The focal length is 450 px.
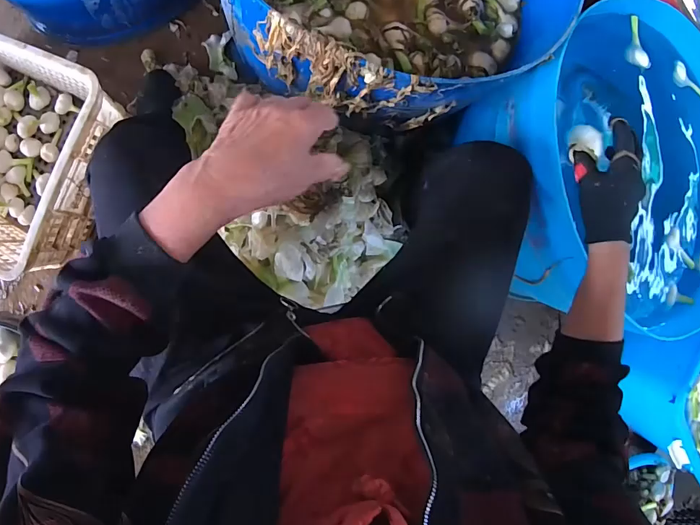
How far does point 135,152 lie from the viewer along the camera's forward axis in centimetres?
42.0

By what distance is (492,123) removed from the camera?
709mm

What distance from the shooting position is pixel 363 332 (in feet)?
1.532

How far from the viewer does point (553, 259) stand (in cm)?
61.8

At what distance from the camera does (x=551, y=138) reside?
0.524 meters

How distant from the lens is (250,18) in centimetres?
50.0

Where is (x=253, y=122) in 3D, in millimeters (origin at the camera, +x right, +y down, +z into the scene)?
(-69, -100, 304)

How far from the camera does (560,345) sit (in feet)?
1.377

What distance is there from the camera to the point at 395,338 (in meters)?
0.469

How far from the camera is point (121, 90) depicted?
82.6 cm

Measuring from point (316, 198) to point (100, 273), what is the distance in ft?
1.444

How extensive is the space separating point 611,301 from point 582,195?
0.110 m

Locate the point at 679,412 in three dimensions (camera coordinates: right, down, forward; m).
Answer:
(0.687, 0.333, 0.700)

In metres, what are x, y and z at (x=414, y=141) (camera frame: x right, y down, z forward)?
(0.144, -0.262, 0.948)

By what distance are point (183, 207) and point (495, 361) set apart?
946 mm
